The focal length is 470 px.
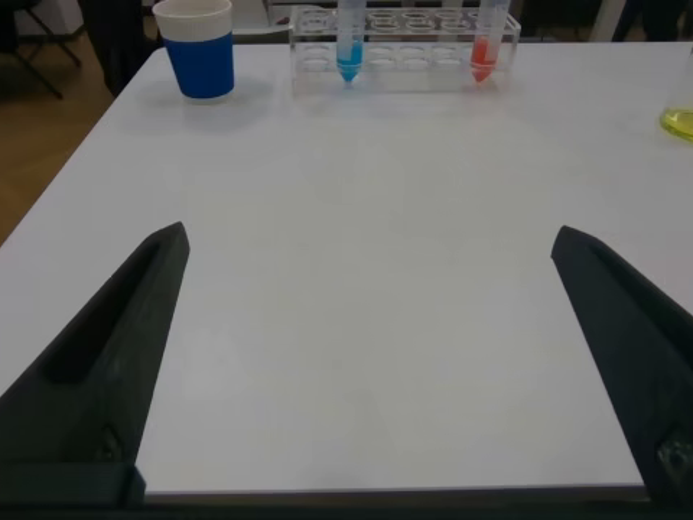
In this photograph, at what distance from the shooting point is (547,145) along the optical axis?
44.3cm

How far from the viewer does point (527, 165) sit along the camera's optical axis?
41.6cm

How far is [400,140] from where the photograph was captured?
446mm

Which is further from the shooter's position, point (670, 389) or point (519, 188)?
point (519, 188)

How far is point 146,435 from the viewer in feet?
0.759

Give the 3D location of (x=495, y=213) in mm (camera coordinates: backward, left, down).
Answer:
(-366, -116, -37)

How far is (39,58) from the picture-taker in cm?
248.8

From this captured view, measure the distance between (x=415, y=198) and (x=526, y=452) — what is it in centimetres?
21.0

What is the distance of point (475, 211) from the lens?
0.368 metres

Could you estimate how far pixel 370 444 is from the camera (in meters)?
0.231

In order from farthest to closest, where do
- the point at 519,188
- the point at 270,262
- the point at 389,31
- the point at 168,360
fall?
the point at 389,31 → the point at 519,188 → the point at 270,262 → the point at 168,360

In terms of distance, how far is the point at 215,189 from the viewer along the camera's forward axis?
0.385 metres

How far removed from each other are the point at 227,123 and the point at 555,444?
1.300 ft

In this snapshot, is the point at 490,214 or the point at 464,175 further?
the point at 464,175

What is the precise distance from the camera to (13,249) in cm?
32.9

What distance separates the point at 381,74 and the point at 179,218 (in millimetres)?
298

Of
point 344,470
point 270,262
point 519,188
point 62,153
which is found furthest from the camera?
point 62,153

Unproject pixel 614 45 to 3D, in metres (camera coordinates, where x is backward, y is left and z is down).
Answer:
(-0.633, -0.361, -0.289)

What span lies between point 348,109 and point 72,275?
0.312 metres

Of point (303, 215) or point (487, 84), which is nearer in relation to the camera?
point (303, 215)

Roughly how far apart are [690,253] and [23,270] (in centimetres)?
46.8

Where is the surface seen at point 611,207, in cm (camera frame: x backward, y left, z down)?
(-37.4, -21.0, -4.2)

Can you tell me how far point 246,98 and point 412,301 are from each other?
1.077ft
